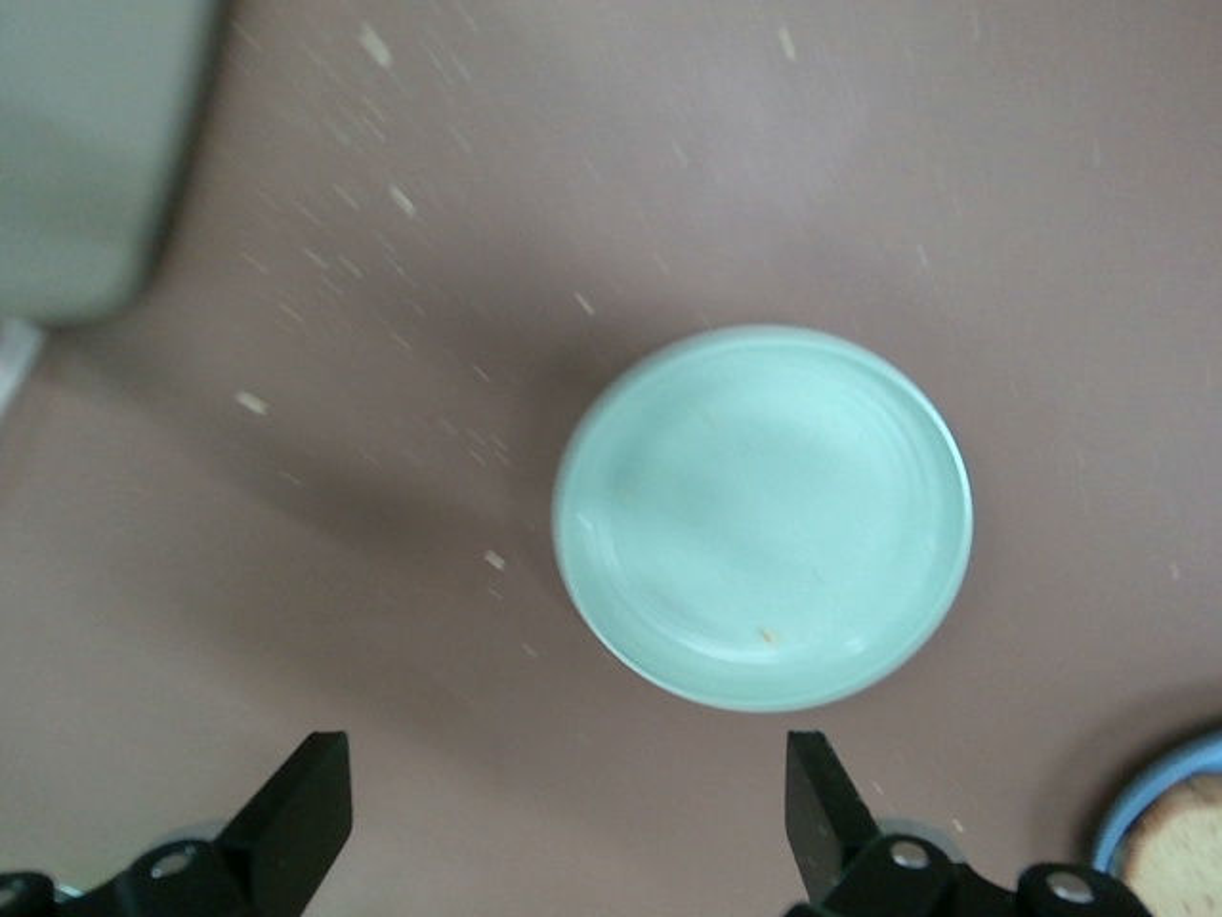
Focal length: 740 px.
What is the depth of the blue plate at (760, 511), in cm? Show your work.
True size: about 20.2 cm
Edge pixels: (554, 518), (970, 518)
Size in the image = 970 - 554 = 416 px
Depth = focal length * true size / size in the image = 740 * 20.2 / 416 = 35.9 cm
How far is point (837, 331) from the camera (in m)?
0.349
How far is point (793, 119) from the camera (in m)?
0.323
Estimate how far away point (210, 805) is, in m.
0.480
